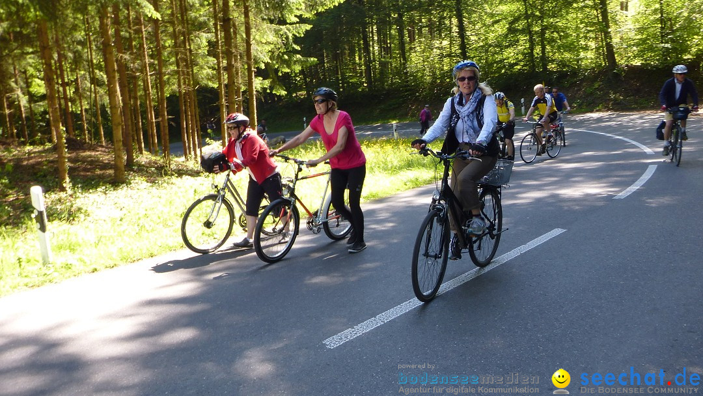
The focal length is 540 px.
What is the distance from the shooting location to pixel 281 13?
1783 cm

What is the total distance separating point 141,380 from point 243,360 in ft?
2.31

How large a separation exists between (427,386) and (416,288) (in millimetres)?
1339

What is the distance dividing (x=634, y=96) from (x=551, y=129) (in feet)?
64.5

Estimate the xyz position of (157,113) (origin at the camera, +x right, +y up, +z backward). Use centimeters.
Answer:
(-1884, 820, -5288)

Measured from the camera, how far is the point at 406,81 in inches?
1767

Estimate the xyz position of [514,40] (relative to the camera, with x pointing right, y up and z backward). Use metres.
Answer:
(11.44, 11.07, -38.12)

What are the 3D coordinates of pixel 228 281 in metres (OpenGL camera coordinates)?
(-1.34, -0.91, -5.95)

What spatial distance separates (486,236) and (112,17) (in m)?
16.0

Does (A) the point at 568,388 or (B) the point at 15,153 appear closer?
(A) the point at 568,388

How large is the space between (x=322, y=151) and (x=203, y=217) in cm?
1664

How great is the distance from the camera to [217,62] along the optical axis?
2217 centimetres

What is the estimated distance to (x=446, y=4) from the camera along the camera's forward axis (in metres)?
40.2

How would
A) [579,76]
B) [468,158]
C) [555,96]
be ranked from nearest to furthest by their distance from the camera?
[468,158] → [555,96] → [579,76]

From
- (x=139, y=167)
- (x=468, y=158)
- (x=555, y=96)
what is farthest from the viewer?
(x=139, y=167)

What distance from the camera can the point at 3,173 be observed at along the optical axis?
675 inches

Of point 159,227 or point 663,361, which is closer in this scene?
point 663,361

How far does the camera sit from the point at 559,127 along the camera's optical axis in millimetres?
15312

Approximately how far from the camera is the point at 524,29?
37031 mm

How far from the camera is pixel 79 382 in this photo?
3.80 m

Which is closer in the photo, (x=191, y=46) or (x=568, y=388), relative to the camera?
(x=568, y=388)

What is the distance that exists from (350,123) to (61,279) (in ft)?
12.6

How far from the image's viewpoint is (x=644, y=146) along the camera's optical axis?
15273 millimetres
